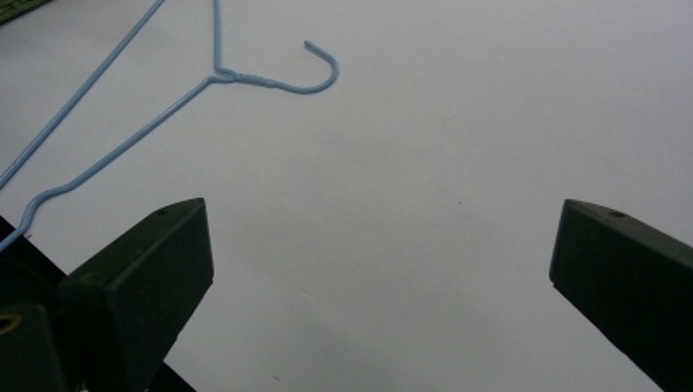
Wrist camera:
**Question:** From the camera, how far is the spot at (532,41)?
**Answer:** Roughly 12.0 inches

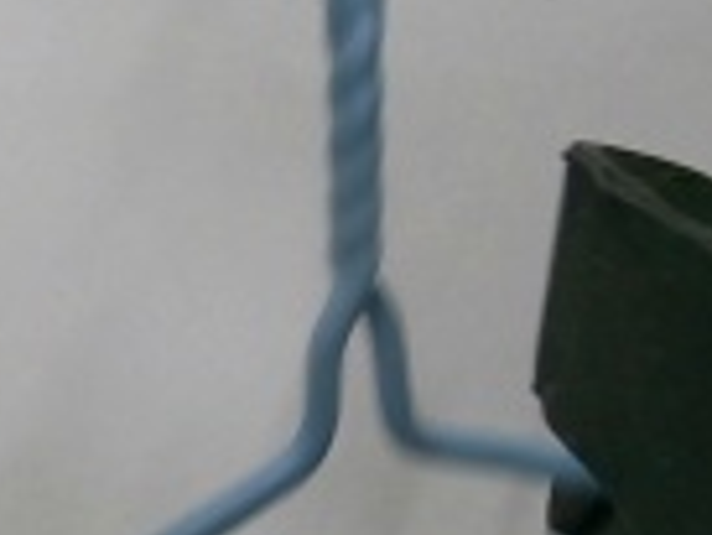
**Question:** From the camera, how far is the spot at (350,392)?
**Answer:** Roughly 10.1 inches

